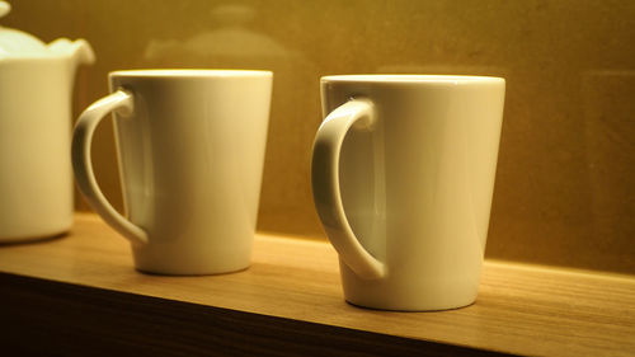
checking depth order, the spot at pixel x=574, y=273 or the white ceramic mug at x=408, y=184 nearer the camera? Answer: the white ceramic mug at x=408, y=184
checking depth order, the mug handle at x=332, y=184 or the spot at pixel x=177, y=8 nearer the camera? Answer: the mug handle at x=332, y=184
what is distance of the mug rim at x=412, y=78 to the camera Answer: roughly 666 mm
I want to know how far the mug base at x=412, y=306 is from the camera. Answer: roughly 634 mm
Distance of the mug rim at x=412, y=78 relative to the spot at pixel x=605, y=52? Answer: roughly 107 mm
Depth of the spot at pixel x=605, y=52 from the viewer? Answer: roughly 695 mm
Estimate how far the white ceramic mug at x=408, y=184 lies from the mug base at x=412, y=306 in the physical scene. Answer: roughly 59 mm
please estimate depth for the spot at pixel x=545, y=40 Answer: roughly 710 mm
